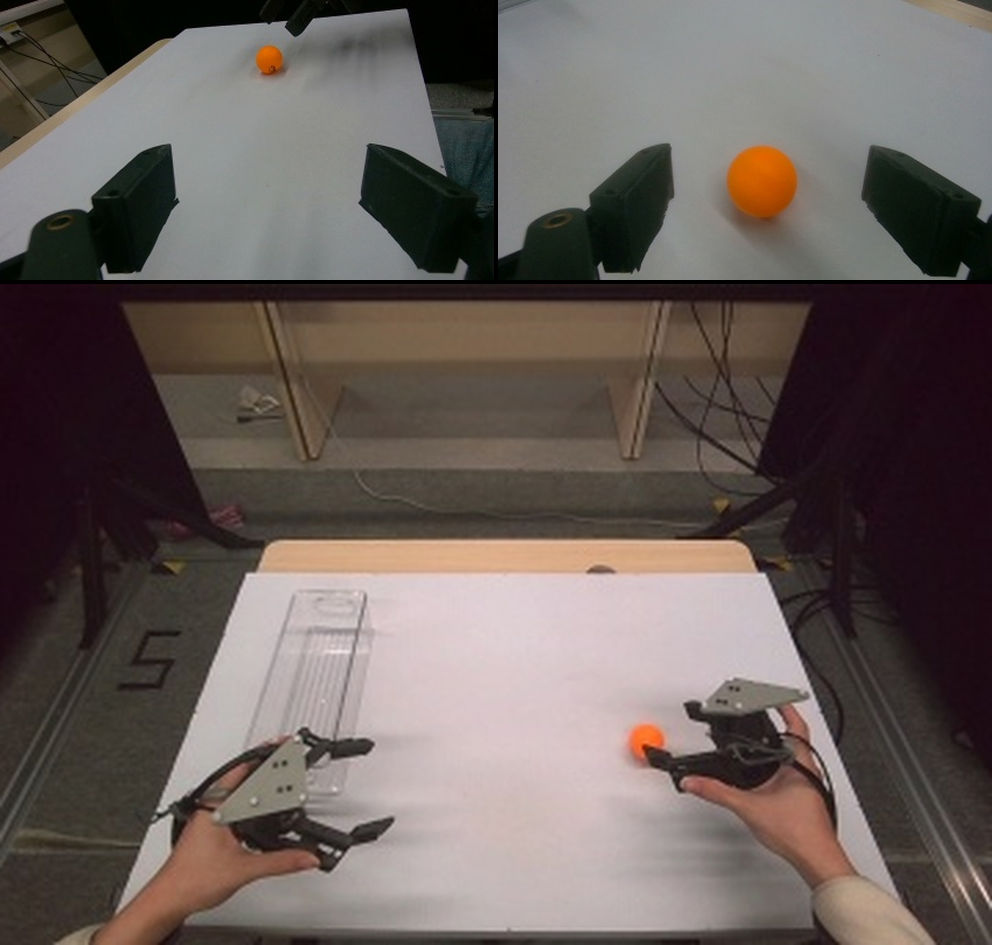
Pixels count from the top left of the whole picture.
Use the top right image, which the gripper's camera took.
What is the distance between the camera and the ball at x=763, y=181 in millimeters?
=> Roughly 135 millimetres.
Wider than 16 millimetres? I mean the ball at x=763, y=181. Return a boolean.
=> True
